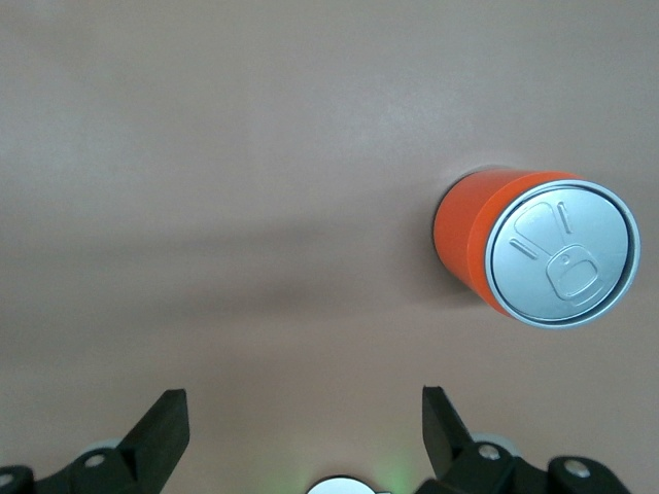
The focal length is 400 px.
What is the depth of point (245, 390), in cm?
68.5
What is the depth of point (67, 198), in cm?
62.0
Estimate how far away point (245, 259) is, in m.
0.637
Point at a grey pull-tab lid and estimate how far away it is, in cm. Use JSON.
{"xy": [563, 246], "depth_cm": 42.3}
